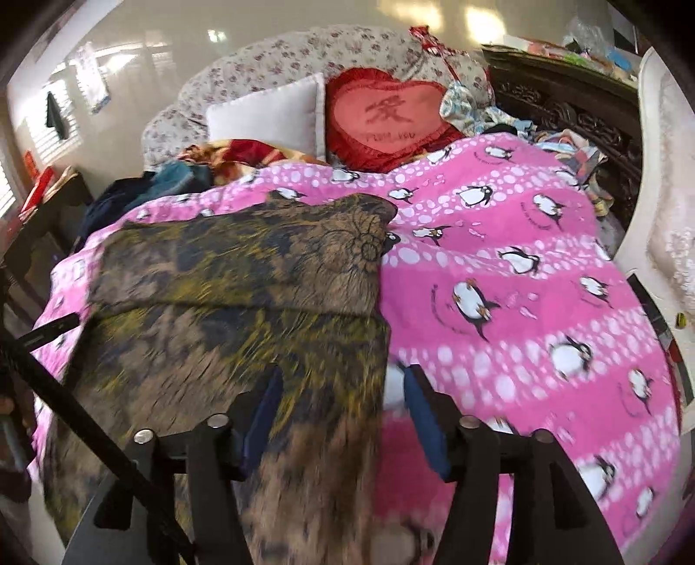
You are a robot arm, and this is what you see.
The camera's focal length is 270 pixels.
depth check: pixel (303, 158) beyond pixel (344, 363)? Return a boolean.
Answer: True
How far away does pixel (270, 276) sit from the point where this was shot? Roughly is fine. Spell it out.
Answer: Twenty-three centimetres
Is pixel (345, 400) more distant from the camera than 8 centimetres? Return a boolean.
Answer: True
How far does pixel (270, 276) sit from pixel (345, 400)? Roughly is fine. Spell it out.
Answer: Twelve centimetres
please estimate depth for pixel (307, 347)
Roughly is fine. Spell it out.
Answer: Twenty-one centimetres
